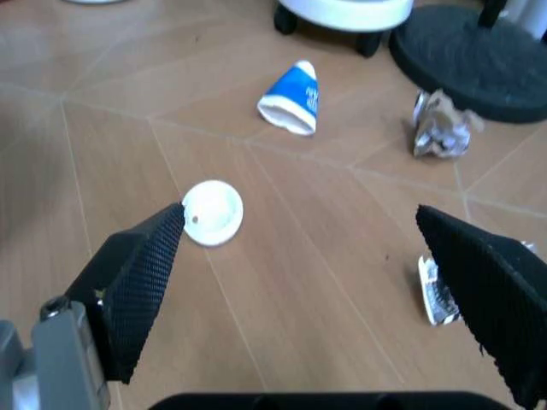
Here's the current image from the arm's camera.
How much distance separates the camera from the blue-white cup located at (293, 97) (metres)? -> 0.542
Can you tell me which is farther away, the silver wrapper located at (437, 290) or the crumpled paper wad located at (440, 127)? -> crumpled paper wad
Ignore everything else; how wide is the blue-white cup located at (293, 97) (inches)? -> 4.7
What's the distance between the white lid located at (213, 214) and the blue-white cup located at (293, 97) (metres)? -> 0.241
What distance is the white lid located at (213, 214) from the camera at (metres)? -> 0.438
